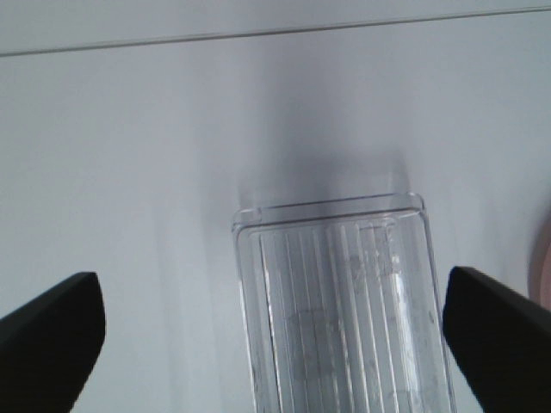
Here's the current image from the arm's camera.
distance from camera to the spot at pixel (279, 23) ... 35 cm
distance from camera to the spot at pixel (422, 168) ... 34 cm
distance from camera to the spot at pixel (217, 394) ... 33 cm
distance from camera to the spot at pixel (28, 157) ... 34 cm
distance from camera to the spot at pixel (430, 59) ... 35 cm
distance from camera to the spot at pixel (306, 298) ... 34 cm
